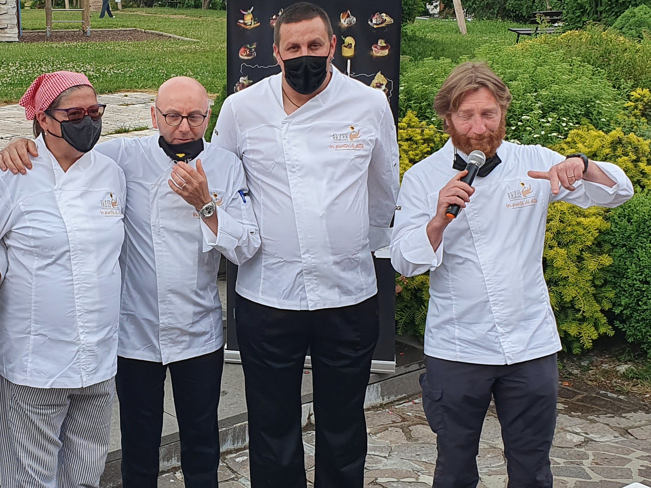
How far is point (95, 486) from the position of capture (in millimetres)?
3820

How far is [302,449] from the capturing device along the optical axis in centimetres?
423

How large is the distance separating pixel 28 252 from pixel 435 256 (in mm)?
1571

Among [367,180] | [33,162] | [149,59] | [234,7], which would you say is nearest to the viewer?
[33,162]

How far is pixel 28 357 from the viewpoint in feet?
11.5

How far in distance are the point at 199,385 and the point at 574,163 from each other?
1.73 meters

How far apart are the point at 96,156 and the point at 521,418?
1.96 metres

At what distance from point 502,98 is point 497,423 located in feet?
10.0

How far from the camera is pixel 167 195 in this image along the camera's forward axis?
3808 millimetres

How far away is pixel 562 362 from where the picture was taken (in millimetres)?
7258

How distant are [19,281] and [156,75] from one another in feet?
39.9

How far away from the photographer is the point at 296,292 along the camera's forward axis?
3.94m

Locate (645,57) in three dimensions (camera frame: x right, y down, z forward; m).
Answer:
(3.12, -1.86, 9.72)

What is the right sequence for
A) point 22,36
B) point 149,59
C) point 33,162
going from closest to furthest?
point 33,162
point 149,59
point 22,36

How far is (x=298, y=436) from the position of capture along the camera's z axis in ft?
14.0

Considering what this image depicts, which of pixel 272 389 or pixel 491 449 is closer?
pixel 272 389

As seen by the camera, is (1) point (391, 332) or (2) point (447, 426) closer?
(2) point (447, 426)

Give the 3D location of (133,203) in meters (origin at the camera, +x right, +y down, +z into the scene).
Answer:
(-0.79, -0.16, 3.83)

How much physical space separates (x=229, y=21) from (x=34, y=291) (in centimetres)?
292

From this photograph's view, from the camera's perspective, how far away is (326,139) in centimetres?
390

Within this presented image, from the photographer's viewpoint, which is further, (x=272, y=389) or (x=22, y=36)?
(x=22, y=36)

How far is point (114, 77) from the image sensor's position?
48.2ft

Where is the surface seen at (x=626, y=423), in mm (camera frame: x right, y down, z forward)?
(1805, 1074, 6311)
